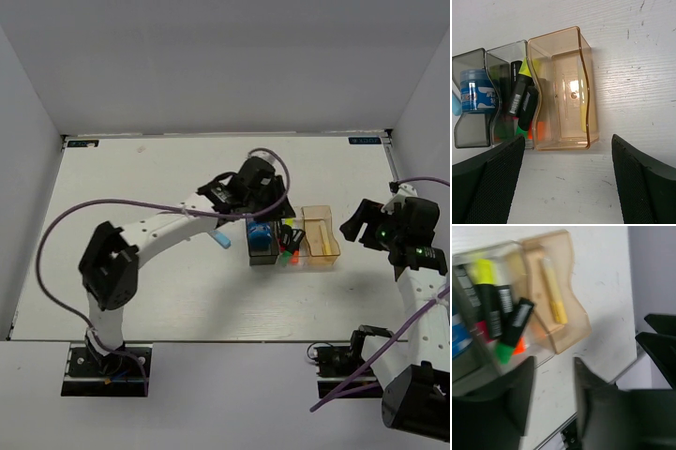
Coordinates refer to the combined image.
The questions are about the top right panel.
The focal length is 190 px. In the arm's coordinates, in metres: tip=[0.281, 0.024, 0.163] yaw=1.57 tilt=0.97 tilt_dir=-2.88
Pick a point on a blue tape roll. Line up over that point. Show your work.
Blue tape roll: pixel (475, 95)
Going straight down, the gripper lands at: (606, 131)
Gap right in the image ≈ -0.204 m
Gap up in the image ≈ 0.057 m
Image right, in the arm's axes = (cos(yaw), sin(yaw)) = (cos(1.57), sin(1.57)) = (0.001, 1.000)
Image up, in the arm's axes = (-sin(yaw), cos(yaw)) = (-1.000, 0.001)
Move = gap right × image right + gap up × image up = -0.204 × (0.001, 1.000) + 0.057 × (-1.000, 0.001) = (-0.057, -0.204) m
New position = tip + move = (0.281, 0.024) + (-0.057, -0.204) = (0.224, -0.180) m
Length of the move = √((-0.057)² + (-0.204)²) = 0.212 m
Already lined up (within 0.02 m)? 0.212 ≥ 0.02, so no
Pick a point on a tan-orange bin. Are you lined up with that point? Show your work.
Tan-orange bin: pixel (561, 138)
Going straight down, the gripper lands at: (606, 131)
Gap right in the image ≈ -0.078 m
Gap up in the image ≈ -0.013 m
Image right, in the arm's axes = (cos(yaw), sin(yaw)) = (cos(1.57), sin(1.57)) = (0.001, 1.000)
Image up, in the arm's axes = (-sin(yaw), cos(yaw)) = (-1.000, 0.001)
Move = gap right × image right + gap up × image up = -0.078 × (0.001, 1.000) + (-0.013) × (-1.000, 0.001) = (0.013, -0.078) m
New position = tip + move = (0.281, 0.024) + (0.013, -0.078) = (0.294, -0.054) m
Length of the move = √(0.013² + (-0.078)²) = 0.079 m
Lined up (within 0.02 m)? 0.079 ≥ 0.02, so no
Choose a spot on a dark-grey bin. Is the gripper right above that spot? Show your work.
Dark-grey bin: pixel (468, 136)
Going straight down, the gripper lands at: (606, 131)
Gap right in the image ≈ -0.245 m
Gap up in the image ≈ -0.012 m
Image right, in the arm's axes = (cos(yaw), sin(yaw)) = (cos(1.57), sin(1.57)) = (0.001, 1.000)
Image up, in the arm's axes = (-sin(yaw), cos(yaw)) = (-1.000, 0.001)
Move = gap right × image right + gap up × image up = -0.245 × (0.001, 1.000) + (-0.012) × (-1.000, 0.001) = (0.012, -0.245) m
New position = tip + move = (0.281, 0.024) + (0.012, -0.245) = (0.293, -0.221) m
Length of the move = √(0.012² + (-0.245)²) = 0.245 m
Lined up (within 0.02 m)? 0.245 ≥ 0.02, so no
